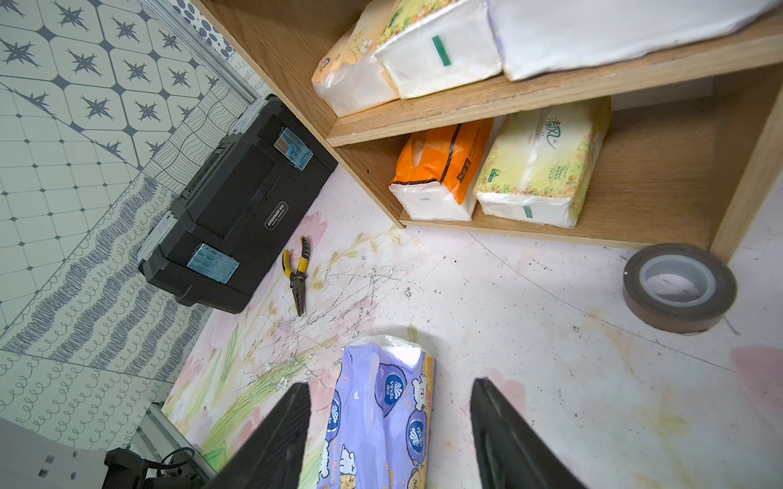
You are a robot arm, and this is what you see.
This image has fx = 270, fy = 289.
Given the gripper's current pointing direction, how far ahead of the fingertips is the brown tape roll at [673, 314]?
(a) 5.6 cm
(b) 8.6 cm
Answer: b
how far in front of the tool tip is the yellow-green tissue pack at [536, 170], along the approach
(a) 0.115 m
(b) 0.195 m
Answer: b
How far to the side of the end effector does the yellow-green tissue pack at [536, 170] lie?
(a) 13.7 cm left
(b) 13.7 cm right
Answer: b
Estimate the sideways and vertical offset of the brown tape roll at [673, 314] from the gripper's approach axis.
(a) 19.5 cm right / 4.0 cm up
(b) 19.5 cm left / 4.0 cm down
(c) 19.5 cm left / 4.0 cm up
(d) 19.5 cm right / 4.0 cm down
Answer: d
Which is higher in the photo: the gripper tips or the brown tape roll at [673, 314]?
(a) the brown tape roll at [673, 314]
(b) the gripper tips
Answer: a
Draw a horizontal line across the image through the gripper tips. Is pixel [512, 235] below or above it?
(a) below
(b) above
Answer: b
